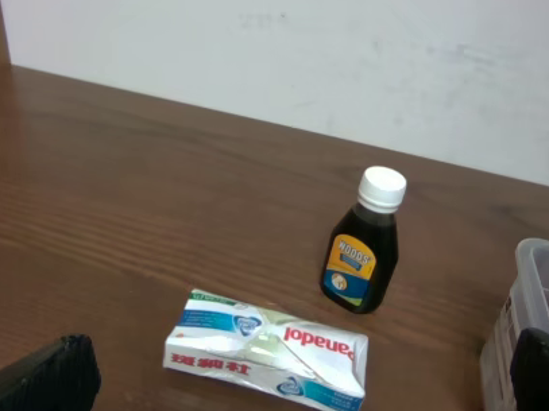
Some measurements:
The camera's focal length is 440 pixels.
lateral offset of the white cap from the gripper fingers? No need to be exact.

Around 6 cm right.

how much left or right till im lined up with the small dark bottle
No need to be exact.

My estimate is 5 cm right.

10 cm forward along the gripper axis — would that still leave it short of the small dark bottle? Reply YES or NO.

YES

